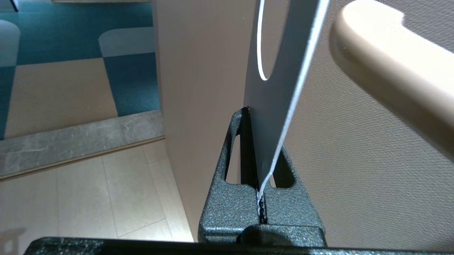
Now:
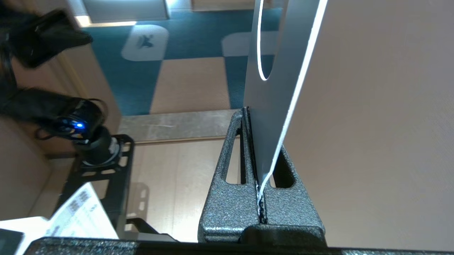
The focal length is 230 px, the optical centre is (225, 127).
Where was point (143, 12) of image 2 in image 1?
out of view
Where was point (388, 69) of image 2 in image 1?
[230, 78]
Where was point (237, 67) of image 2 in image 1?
[121, 69]
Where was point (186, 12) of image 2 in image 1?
[43, 3]
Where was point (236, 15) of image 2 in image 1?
[111, 8]
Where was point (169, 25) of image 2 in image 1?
[20, 20]
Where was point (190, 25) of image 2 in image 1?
[52, 20]
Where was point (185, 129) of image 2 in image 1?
[62, 149]
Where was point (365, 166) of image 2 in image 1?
[232, 171]
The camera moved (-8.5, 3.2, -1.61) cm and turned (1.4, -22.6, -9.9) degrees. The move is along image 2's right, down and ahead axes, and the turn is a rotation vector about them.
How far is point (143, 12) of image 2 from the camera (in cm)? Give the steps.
Same point in image 1: out of view, so can't triangulate
Depth by eye: about 255.1 cm
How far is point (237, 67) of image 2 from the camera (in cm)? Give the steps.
Same point in image 1: (121, 69)
Lens distortion: small
Without the rotation = (121, 69) rotated by (-1.4, 22.6, 9.9) degrees = (228, 71)
Parallax in x = 228 - 237 = -9 px, too small to triangulate
Depth by eye: about 189.1 cm
